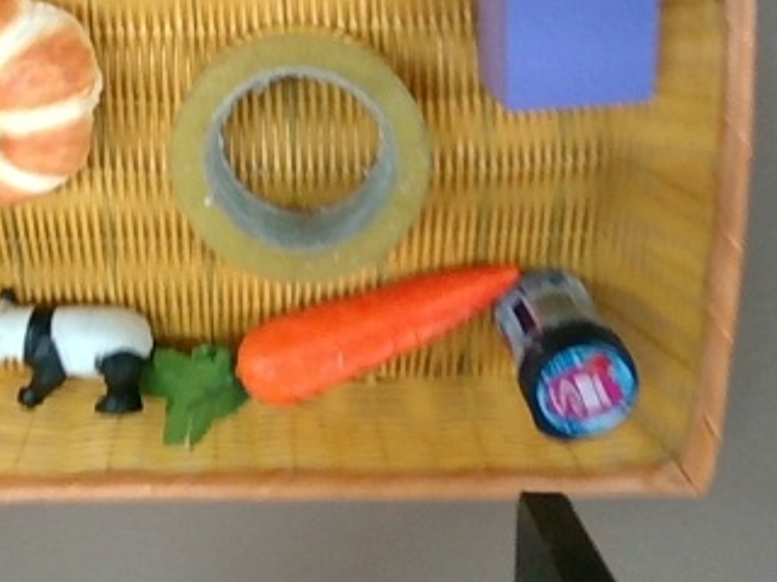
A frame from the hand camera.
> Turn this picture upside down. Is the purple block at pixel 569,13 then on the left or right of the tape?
Left.
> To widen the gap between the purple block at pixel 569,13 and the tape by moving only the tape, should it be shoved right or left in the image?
Left.
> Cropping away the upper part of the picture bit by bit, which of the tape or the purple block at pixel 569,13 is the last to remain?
The tape.
